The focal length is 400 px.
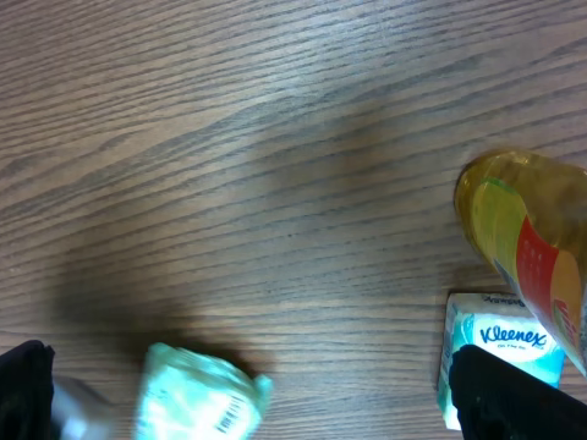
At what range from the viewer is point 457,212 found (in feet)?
0.717

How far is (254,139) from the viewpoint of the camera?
0.219 m

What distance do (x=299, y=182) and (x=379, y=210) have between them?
1.86 inches

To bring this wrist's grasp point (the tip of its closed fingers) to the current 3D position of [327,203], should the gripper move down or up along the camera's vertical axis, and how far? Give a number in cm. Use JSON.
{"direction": "up", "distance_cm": 4.4}

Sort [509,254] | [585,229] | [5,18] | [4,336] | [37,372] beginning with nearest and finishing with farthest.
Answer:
[37,372] < [585,229] < [509,254] < [5,18] < [4,336]

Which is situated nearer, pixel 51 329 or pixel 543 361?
pixel 543 361

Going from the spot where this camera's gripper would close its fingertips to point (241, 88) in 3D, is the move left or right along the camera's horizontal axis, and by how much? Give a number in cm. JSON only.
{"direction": "left", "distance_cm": 2.0}

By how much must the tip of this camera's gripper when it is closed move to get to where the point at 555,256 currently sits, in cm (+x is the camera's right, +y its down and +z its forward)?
(8.4, -2.4, 2.7)

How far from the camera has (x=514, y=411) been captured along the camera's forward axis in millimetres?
76

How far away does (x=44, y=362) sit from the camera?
89mm

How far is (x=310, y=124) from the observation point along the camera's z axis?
21.4cm

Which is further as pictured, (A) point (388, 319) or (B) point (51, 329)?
(B) point (51, 329)

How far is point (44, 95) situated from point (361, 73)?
18.5 cm

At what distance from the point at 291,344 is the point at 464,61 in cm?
18.7

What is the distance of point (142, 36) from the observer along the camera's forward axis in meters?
0.209

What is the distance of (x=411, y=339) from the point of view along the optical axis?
0.245 meters

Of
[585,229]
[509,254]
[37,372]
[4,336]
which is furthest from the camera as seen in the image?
[4,336]

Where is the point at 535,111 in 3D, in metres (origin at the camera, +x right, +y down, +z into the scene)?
(0.116, -0.052, 0.200)

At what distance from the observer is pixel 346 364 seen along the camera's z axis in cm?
25.6

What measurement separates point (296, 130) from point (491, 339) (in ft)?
0.481

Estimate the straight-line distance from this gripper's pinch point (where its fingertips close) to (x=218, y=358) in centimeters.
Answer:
18.8

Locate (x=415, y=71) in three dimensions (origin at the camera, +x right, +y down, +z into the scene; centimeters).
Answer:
(6.0, -7.4, 20.1)

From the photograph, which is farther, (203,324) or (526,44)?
(203,324)

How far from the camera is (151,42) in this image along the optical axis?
0.688 ft

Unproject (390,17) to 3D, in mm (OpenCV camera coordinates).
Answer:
(47, -98, 195)

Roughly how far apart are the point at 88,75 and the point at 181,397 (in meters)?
0.196

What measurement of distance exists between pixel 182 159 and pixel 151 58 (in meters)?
0.058
